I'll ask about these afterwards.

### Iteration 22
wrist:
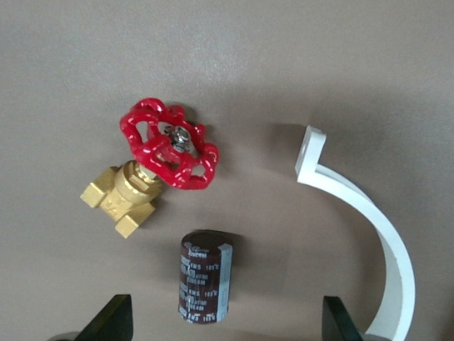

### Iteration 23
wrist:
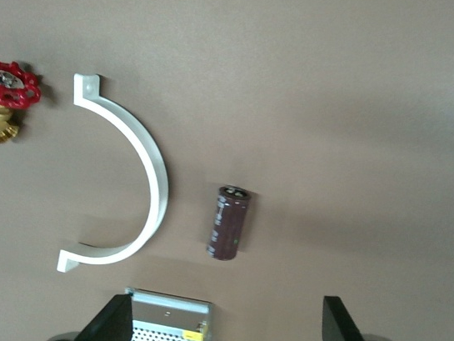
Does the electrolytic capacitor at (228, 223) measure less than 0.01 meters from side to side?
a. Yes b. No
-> b. No
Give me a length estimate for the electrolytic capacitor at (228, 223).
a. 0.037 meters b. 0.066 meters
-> b. 0.066 meters
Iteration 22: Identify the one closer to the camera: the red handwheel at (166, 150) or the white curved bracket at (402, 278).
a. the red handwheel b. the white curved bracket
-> a. the red handwheel
